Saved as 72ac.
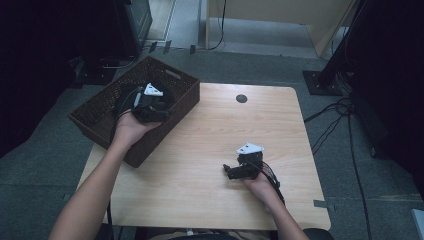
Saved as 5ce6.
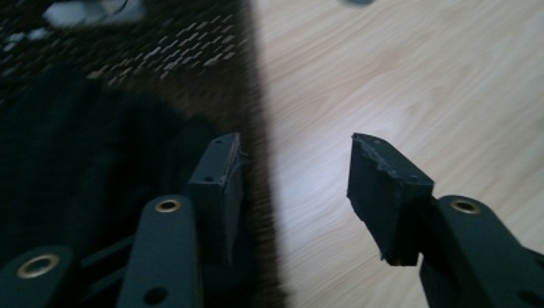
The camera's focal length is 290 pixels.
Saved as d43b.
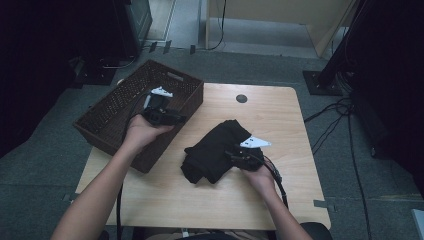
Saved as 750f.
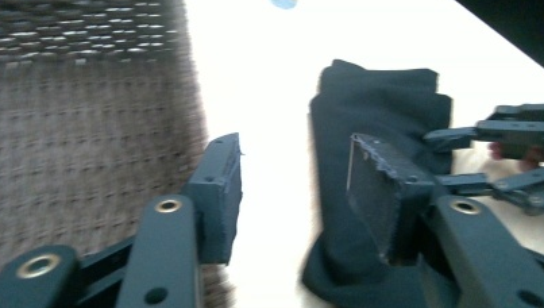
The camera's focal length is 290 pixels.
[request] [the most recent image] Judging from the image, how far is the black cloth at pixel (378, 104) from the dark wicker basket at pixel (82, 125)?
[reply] 0.272 m
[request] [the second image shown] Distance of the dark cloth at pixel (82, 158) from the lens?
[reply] 0.245 m
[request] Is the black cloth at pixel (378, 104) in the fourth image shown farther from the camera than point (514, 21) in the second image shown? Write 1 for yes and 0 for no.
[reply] 0
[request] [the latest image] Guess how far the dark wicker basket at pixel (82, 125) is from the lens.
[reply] 0.255 m
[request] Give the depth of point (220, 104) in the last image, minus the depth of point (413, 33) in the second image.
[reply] -0.055 m
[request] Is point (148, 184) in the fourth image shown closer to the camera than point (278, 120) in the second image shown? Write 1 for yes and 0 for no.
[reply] 1
